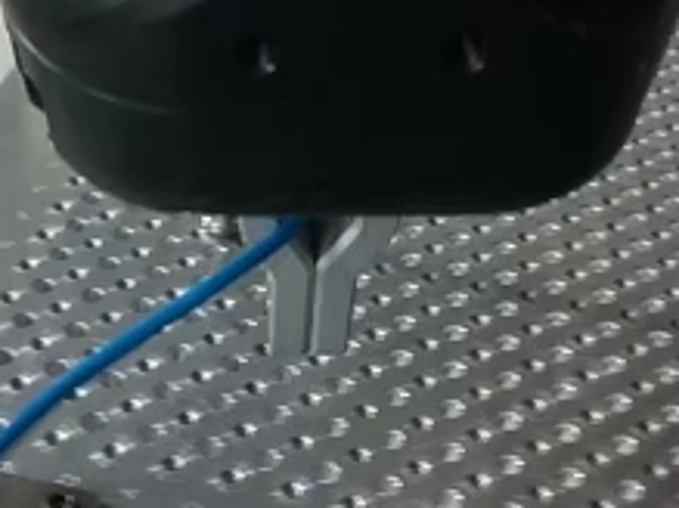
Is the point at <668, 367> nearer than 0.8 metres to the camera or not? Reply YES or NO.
YES
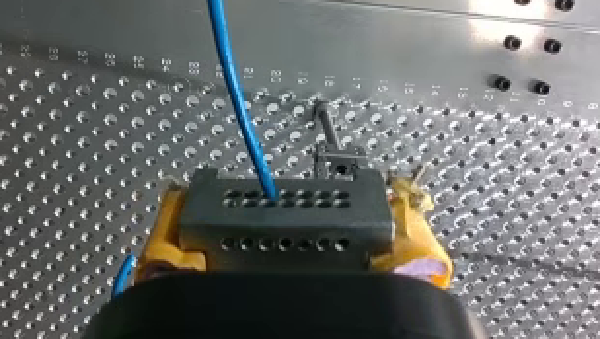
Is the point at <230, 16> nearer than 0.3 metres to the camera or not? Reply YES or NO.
NO
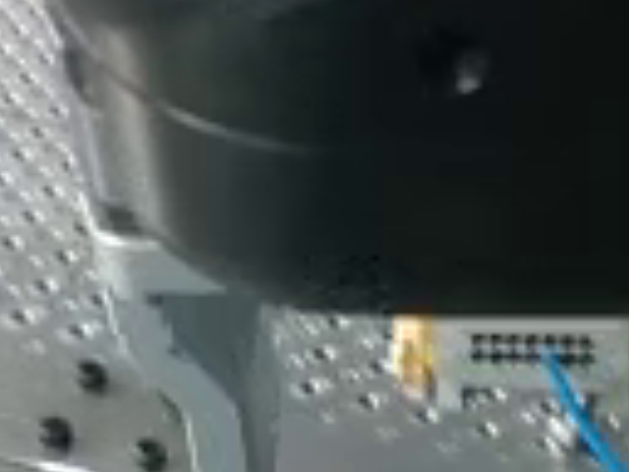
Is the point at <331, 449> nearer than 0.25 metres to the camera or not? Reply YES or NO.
NO
